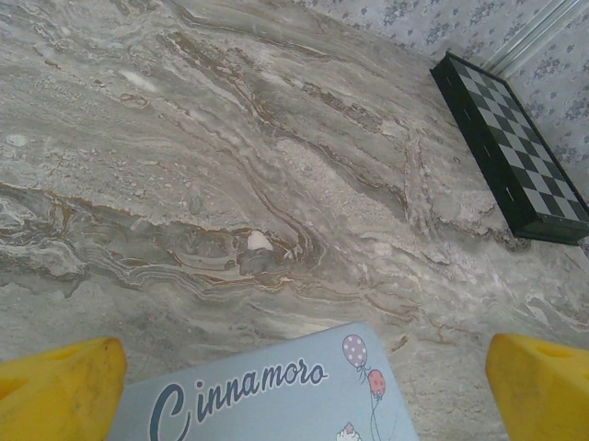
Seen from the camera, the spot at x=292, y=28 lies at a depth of 0.500 meters.
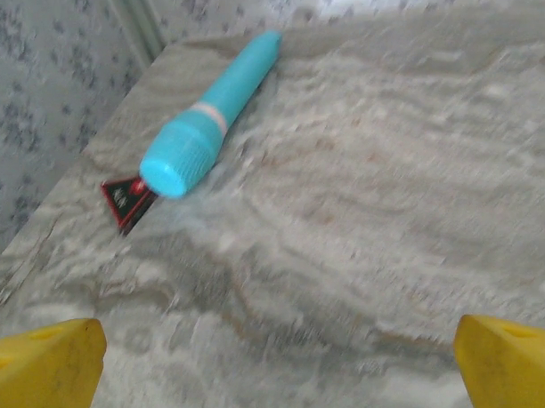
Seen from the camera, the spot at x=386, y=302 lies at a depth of 0.178 meters.
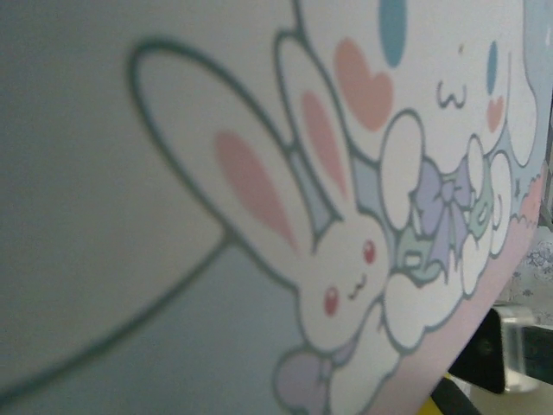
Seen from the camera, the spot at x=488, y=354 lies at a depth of 0.166 meters.
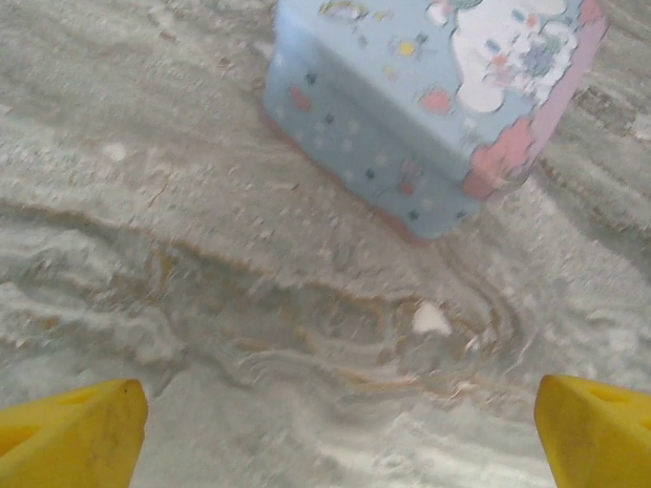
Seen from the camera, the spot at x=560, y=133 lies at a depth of 0.304 meters.
